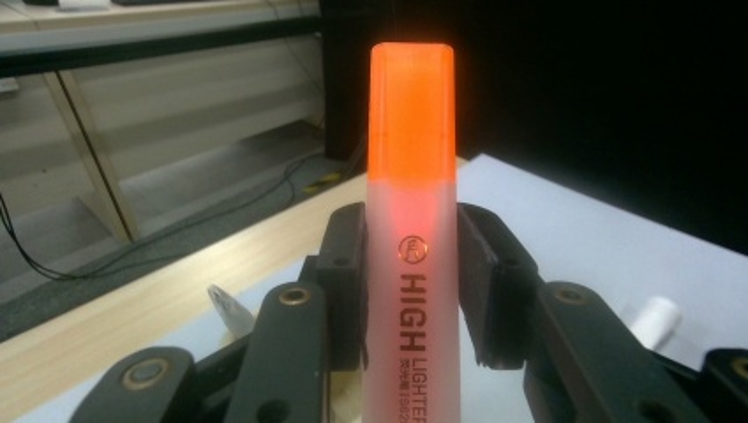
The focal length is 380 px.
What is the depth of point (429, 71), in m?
0.085
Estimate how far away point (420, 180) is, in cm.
8.2
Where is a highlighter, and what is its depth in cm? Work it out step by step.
Pixel: (411, 365)
Opposite edges: (367, 232), (456, 232)
Apparent size = 456 - 367 = 89 px
Physical size ≈ 1.9 cm
Depth = focal length · physical size / apparent size = 380 · 1.9 / 89 = 8.1 cm
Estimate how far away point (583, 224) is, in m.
0.435
